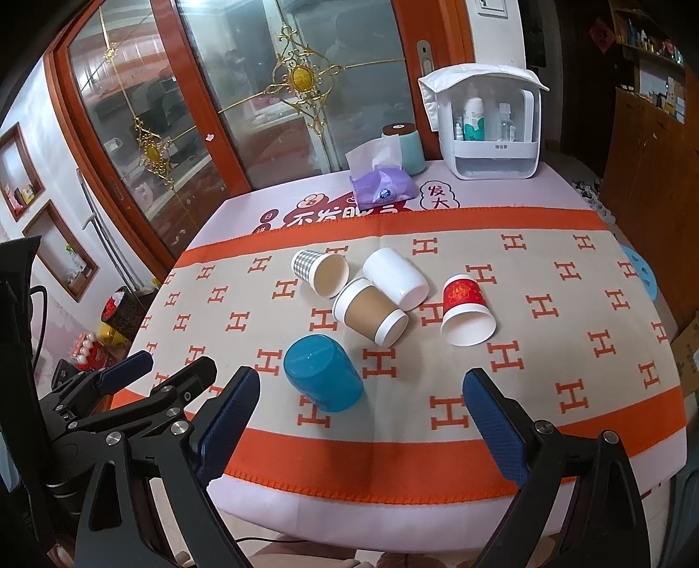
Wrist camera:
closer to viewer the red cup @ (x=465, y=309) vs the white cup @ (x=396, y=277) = The red cup.
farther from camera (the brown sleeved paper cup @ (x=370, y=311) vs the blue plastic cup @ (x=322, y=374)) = The brown sleeved paper cup.
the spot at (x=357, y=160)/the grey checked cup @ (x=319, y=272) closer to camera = The grey checked cup @ (x=319, y=272).
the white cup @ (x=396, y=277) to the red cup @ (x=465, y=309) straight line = 11.6 cm.
